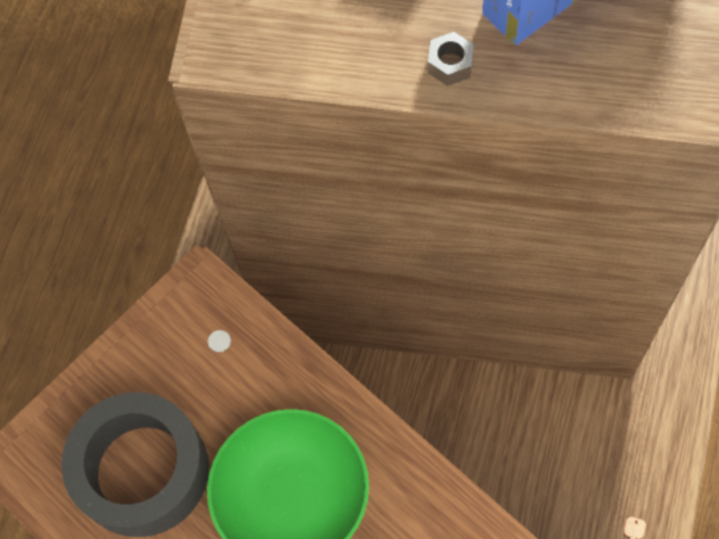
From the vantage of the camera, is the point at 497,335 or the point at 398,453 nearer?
the point at 398,453

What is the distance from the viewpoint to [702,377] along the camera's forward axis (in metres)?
1.413

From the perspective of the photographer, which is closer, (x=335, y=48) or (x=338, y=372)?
(x=335, y=48)

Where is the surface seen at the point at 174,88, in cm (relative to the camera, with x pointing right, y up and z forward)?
(-13.9, 13.6, 92.9)

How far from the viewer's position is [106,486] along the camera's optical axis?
3.429ft

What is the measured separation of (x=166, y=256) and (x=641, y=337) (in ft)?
4.250

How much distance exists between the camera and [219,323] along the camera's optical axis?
109.6cm

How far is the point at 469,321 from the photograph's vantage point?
1.314m

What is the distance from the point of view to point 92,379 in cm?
108.2

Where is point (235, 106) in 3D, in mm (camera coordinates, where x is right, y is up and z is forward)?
(-94, 124, 942)

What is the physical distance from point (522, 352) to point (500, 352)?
0.027 m

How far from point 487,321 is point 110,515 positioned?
19.05 inches

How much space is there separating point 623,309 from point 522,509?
0.940ft

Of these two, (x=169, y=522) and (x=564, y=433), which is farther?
(x=564, y=433)

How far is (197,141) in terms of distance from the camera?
3.303 ft

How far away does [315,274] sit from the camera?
4.092ft

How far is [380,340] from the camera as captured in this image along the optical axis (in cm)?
141.5
